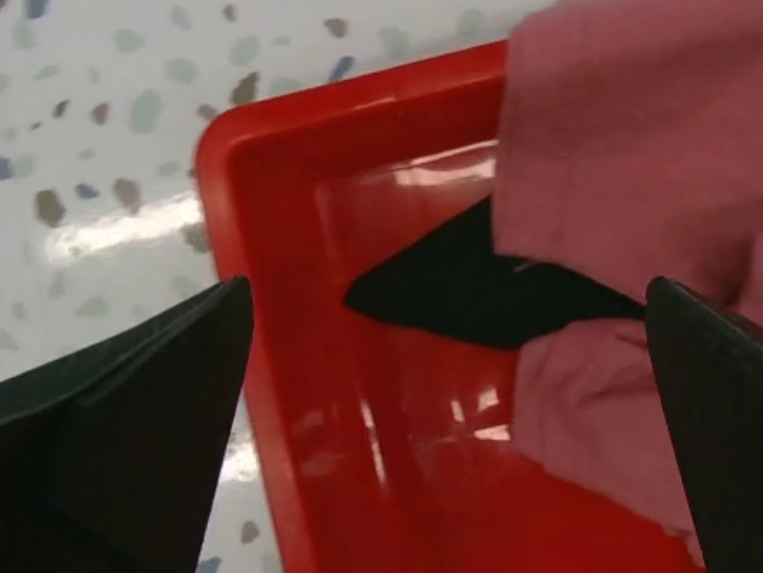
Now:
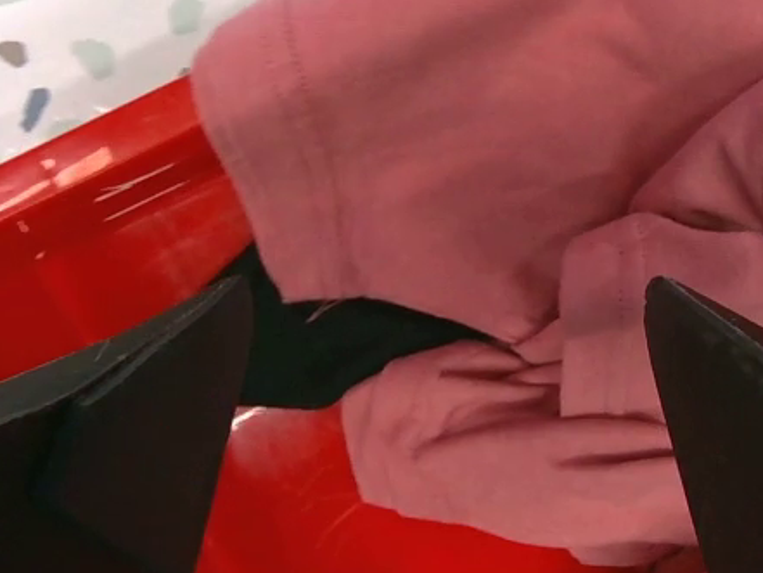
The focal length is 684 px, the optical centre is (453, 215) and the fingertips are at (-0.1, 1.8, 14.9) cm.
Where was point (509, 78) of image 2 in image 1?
[733, 96]
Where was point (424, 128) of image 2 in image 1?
[654, 126]
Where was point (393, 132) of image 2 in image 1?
[630, 123]
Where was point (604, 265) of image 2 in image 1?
out of view
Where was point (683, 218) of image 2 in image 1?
out of view
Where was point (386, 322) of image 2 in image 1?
[576, 287]
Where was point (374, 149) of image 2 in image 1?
[610, 134]
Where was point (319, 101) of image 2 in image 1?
[592, 79]
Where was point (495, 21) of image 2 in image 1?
[736, 47]
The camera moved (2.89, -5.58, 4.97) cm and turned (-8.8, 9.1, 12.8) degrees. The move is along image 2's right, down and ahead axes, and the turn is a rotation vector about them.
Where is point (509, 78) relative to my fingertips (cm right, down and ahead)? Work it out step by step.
Same point in image 1: (733, 96)
Lens distortion: small
Corrected for the turn = (733, 96) rotated by (8.8, -9.1, -12.8) degrees = (579, -55)
Shift in y = -55 - 78 = -133 px
Pixels from centre = -55 - 215 = -270 px
Depth = (focal length * move down - pixels from centre * move ahead) / shift = (684 * (-5.58) - (-270) * 4.97) / (-133) = (-3816.72 - (-1341.9)) / (-133) = -2474.82 / (-133) = 18.6 cm
Right of the camera = (x - centre x) * depth / focal length = (509 - 453) * 18.6 / 684 = 1.5 cm
Down from the camera = (y - centre y) * depth / focal length = (78 - 215) * 18.6 / 684 = -3.7 cm
Offset = (right, down, depth) - fingertips = (1.5, -3.7, 18.6) - (-0.1, 1.8, 14.9) = (1.6, -5.5, 3.7) cm
Is that point where the fingertips would close? no
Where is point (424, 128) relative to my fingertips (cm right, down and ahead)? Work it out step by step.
Same point in image 1: (654, 126)
Lens distortion: small
Corrected for the turn = (654, 126) rotated by (8.8, -9.1, -12.8) degrees = (510, -10)
Shift in y = -10 - 128 = -138 px
Pixels from centre = -10 - 215 = -225 px
Depth = (focal length * move down - pixels from centre * move ahead) / shift = (684 * (-5.58) - (-225) * 4.97) / (-138) = (-3816.72 - (-1118.25)) / (-138) = -2698.47 / (-138) = 19.6 cm
Right of the camera = (x - centre x) * depth / focal length = (424 - 453) * 19.6 / 684 = -0.8 cm
Down from the camera = (y - centre y) * depth / focal length = (128 - 215) * 19.6 / 684 = -2.5 cm
Offset = (right, down, depth) - fingertips = (-0.8, -2.5, 19.6) - (-0.1, 1.8, 14.9) = (-0.7, -4.3, 4.7) cm
Is that point where the fingertips would close? no
